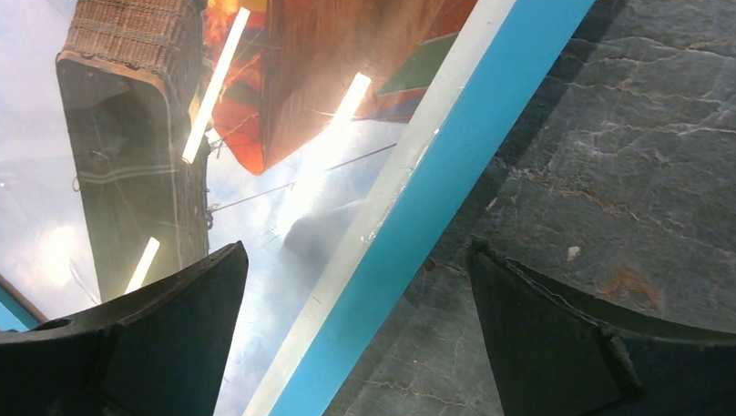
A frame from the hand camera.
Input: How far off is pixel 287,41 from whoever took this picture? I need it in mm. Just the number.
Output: 153
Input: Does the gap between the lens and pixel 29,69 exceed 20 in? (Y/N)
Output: N
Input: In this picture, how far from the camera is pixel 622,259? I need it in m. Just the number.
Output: 0.14
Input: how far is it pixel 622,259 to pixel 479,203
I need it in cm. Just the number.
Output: 5
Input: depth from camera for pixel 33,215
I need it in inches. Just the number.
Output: 9
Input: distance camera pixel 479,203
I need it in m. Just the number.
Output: 0.15
